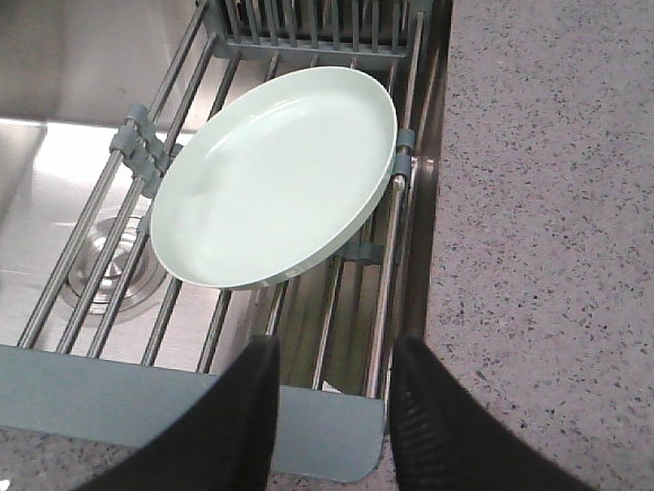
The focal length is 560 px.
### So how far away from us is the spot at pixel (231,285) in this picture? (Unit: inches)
12.2

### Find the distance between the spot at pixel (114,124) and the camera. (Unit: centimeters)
60.7

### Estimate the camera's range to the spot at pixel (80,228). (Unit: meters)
0.335

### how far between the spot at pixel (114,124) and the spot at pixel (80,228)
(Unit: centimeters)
30.9

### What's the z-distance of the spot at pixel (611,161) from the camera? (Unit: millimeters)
292

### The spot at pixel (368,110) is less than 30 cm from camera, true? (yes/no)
No.

